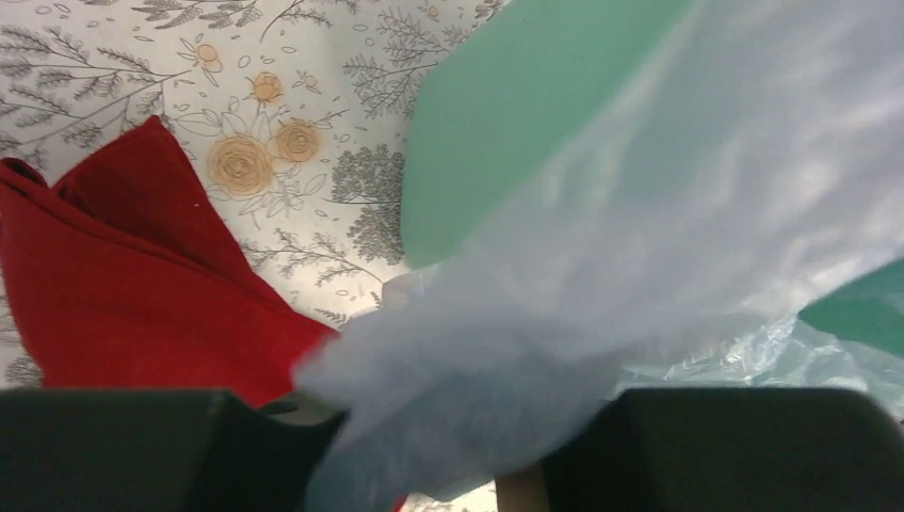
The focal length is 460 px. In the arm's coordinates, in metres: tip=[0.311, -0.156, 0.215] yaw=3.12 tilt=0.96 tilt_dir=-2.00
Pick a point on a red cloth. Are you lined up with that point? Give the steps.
Red cloth: at (145, 308)
Where the gripper would land if lowered straight down: (313, 281)
Offset right in the picture ≈ -0.096 m
Offset up in the picture ≈ -0.008 m
Picture right, in the arm's axes = (cos(yaw), sin(yaw)) = (cos(3.12), sin(3.12)) = (-1.000, 0.022)
Picture up, in the arm's axes = (-sin(yaw), cos(yaw)) = (-0.022, -1.000)
Move = offset right × picture right + offset up × picture up = -0.096 × (-1.000, 0.022) + (-0.008) × (-0.022, -1.000) = (0.096, 0.006) m
Goal = tip + move = (0.311, -0.156) + (0.096, 0.006) = (0.407, -0.150) m
Length of the move = √(0.096² + 0.006²) = 0.096 m
Lined up (within 0.02 m)? 0.096 ≥ 0.02, so no
